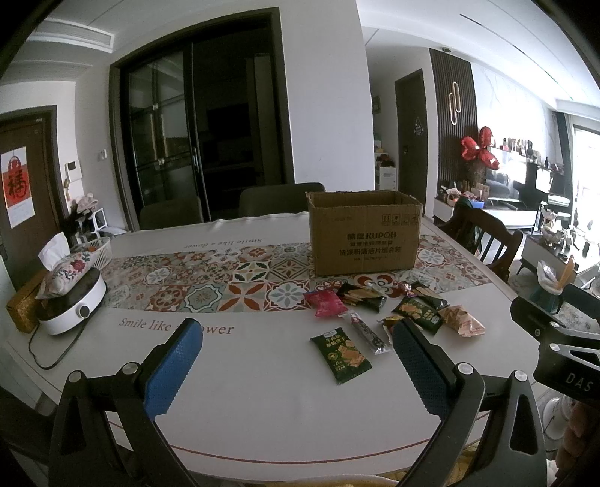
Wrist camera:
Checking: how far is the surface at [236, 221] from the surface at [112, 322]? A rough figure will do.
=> Approx. 24 in.
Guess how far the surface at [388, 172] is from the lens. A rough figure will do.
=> Approx. 134 in.
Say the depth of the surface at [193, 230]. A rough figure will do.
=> Approx. 33 in.
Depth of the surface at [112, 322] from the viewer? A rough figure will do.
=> Approx. 15 in.
